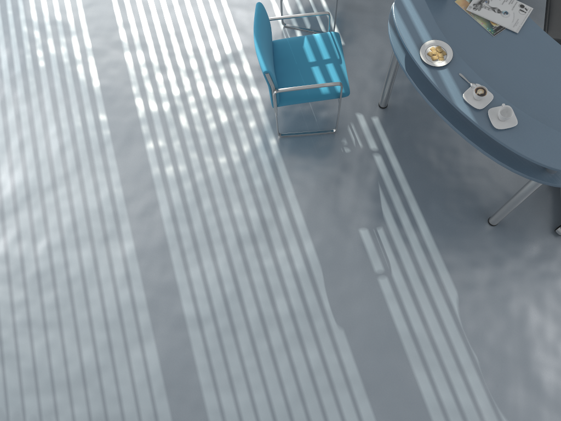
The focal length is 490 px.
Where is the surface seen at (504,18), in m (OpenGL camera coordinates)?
(1.20, 1.03, -2.61)

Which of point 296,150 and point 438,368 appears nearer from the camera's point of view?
point 438,368

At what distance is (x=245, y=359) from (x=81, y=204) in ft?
4.81

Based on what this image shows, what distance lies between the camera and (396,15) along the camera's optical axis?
2484 mm

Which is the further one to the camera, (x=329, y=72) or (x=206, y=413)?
(x=329, y=72)

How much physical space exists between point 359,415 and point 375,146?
166 cm

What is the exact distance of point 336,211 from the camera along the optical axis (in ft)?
10.1

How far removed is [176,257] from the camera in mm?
3016

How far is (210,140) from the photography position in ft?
10.8

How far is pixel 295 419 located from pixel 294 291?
0.70 metres

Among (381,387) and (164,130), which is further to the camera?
(164,130)

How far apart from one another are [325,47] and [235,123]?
0.78 metres

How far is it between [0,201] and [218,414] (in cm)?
199

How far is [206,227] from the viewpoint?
10.1ft

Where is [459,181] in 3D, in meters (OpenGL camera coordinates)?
(1.15, 0.19, -3.12)

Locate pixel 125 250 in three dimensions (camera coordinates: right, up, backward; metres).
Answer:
(-0.97, -0.25, -3.05)

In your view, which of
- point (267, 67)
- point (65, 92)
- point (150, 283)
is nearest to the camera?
point (267, 67)

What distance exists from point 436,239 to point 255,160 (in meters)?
1.26

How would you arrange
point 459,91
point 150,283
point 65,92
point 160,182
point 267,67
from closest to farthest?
point 459,91 → point 267,67 → point 150,283 → point 160,182 → point 65,92

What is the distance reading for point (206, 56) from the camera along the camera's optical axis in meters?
3.55

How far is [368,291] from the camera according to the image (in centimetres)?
289

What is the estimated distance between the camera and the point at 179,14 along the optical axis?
3696 millimetres

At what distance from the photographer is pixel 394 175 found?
3.15m
